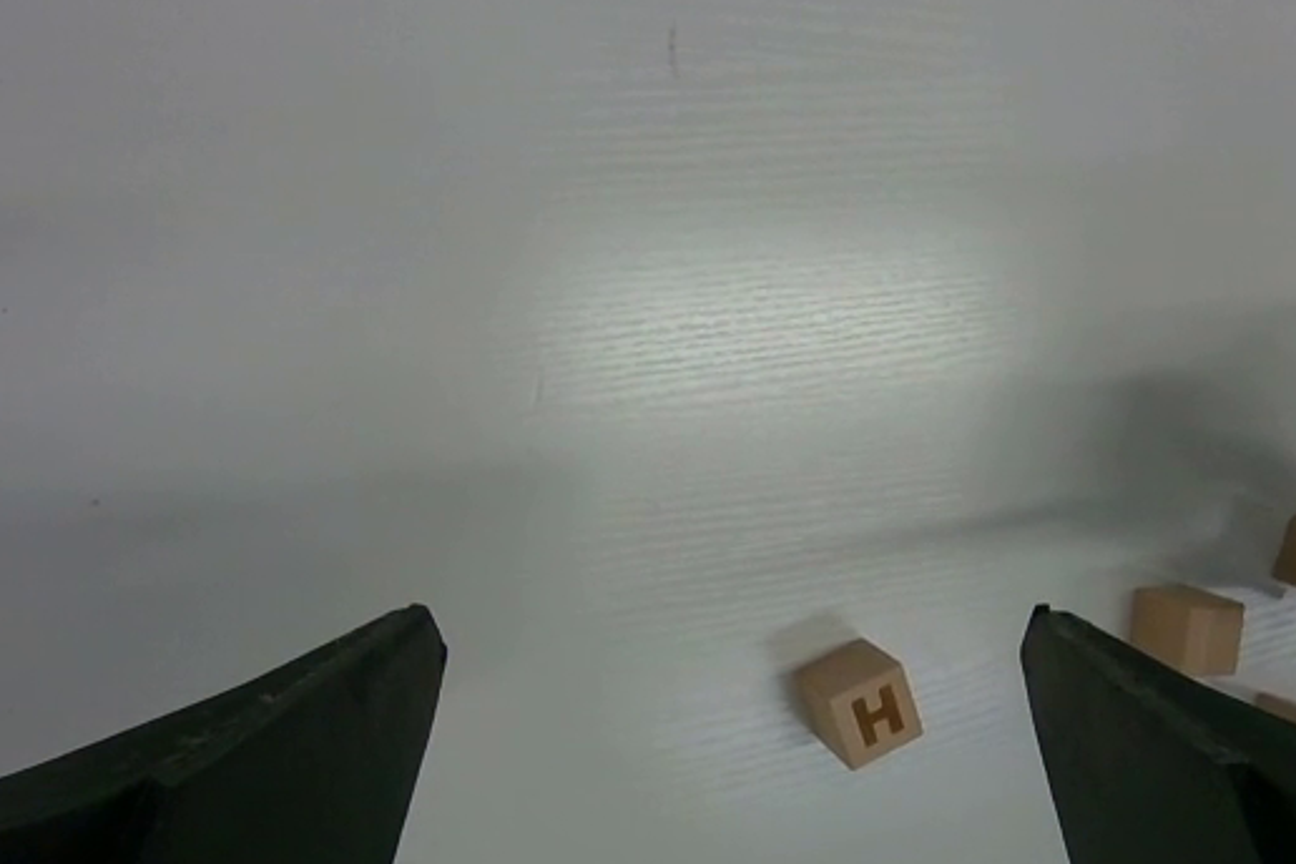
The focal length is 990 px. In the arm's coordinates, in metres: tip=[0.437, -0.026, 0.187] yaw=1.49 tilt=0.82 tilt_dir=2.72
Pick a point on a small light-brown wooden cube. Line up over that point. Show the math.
Small light-brown wooden cube: pixel (857, 702)
Where the gripper would land: (558, 509)
Offset right in the image: about 0.095 m
Offset up in the image: about -0.067 m
Image right, in the arm's axes = (cos(yaw), sin(yaw)) = (cos(1.49), sin(1.49)) = (0.081, 0.997)
Image up, in the arm's axes = (-sin(yaw), cos(yaw)) = (-0.997, 0.081)
Move = offset right * image right + offset up * image up = 0.095 * (0.081, 0.997) + (-0.067) * (-0.997, 0.081) = (0.074, 0.089) m
New position = tip + move = (0.437, -0.026) + (0.074, 0.089) = (0.511, 0.063) m
Length of the move = sqrt(0.074^2 + 0.089^2) = 0.116 m
Lined up before the move (within 0.02 m)? 0.116 >= 0.02, so no
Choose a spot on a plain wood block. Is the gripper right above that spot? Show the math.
Plain wood block: pixel (1189, 626)
Where the gripper would land: (558, 509)
Offset right in the image: about 0.237 m
Offset up in the image: about -0.053 m
Image right, in the arm's axes = (cos(yaw), sin(yaw)) = (cos(1.49), sin(1.49)) = (0.081, 0.997)
Image up, in the arm's axes = (-sin(yaw), cos(yaw)) = (-0.997, 0.081)
Move = offset right * image right + offset up * image up = 0.237 * (0.081, 0.997) + (-0.053) * (-0.997, 0.081) = (0.072, 0.232) m
New position = tip + move = (0.437, -0.026) + (0.072, 0.232) = (0.509, 0.206) m
Length of the move = sqrt(0.072^2 + 0.232^2) = 0.243 m
Lined up (within 0.02 m)? 0.243 >= 0.02, so no
